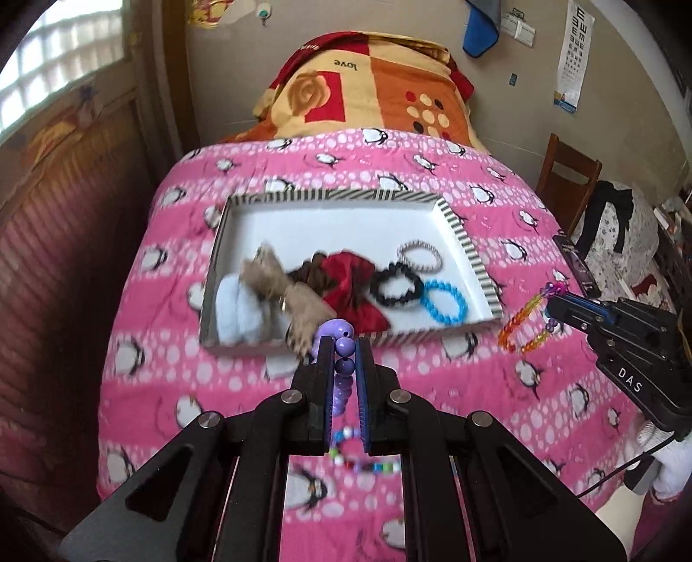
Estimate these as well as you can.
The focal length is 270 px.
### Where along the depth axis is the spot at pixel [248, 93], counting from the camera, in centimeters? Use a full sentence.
Seen from the camera, the spot at pixel [248, 93] lies at a depth of 58.5 centimeters.

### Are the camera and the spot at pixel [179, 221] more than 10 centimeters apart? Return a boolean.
True

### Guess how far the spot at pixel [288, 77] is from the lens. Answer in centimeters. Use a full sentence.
The distance from the camera to the spot at pixel [288, 77] is 50.1 centimeters.

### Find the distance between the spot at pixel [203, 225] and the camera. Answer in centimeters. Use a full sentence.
From the viewpoint of this photo, the spot at pixel [203, 225] is 34.3 centimeters away.

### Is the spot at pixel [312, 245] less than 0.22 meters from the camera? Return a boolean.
False

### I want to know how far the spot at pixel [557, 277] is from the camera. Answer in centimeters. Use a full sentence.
The distance between the lens and the spot at pixel [557, 277] is 36.9 centimeters.

